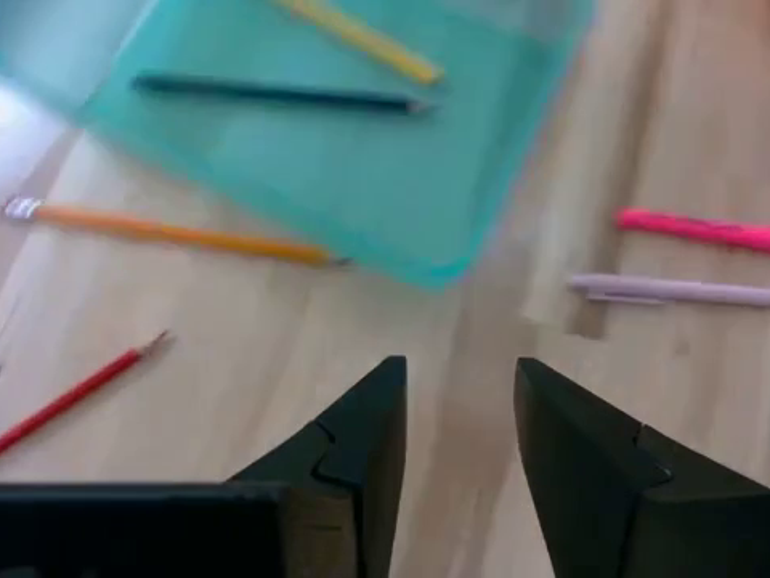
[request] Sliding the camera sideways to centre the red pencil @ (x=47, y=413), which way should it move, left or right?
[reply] left
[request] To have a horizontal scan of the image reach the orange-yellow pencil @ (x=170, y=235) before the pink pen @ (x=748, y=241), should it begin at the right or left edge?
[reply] left
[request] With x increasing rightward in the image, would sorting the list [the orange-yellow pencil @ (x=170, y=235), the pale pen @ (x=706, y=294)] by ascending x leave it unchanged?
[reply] yes
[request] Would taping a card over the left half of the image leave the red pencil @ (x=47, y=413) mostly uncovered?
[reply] no
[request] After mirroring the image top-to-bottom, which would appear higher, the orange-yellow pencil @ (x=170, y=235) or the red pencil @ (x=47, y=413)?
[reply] the red pencil
